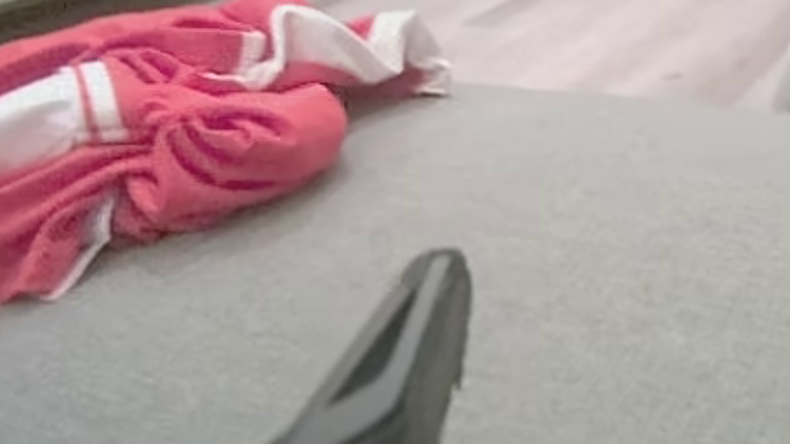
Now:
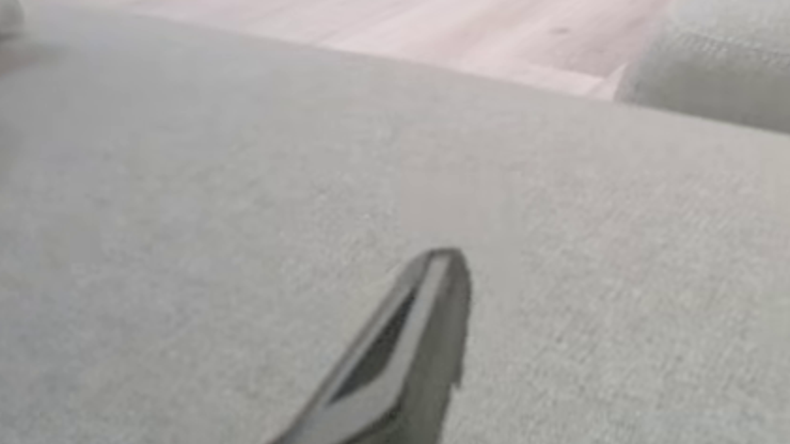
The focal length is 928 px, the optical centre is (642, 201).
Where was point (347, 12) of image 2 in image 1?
[475, 73]
